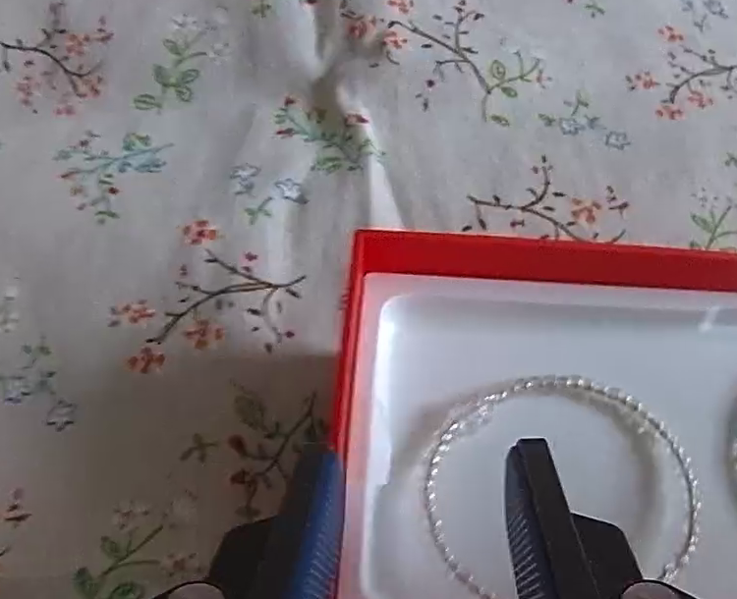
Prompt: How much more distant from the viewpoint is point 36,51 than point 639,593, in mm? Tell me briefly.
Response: 206 millimetres behind.

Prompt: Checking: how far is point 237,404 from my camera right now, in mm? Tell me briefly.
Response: I'd estimate 201 millimetres.

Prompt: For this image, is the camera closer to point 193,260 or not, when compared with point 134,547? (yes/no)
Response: no

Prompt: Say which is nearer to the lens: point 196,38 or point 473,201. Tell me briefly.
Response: point 473,201

